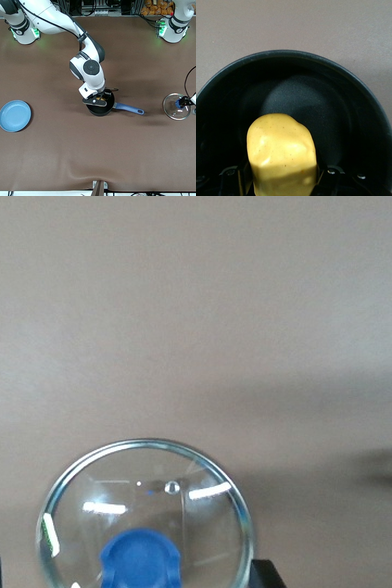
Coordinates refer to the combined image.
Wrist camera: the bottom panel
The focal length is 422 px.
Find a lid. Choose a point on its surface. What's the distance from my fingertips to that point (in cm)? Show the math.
Where the fingertips would meet: at (125, 582), depth ≈ 16.4 cm
Lid: at (143, 538), depth ≈ 28.6 cm
Forward = object depth - fingertip depth = 28.6 - 16.4 = 12.2 cm
Right of the fingertips ≈ 0.5 cm
Down from the fingertips ≈ 1.6 cm
Distance = √(forward² + right² + down²) = √(12.2² + 0.5² + 1.6²) = 12.3 cm
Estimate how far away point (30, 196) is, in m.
0.318
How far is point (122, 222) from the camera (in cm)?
31.8
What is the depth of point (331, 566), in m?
0.337
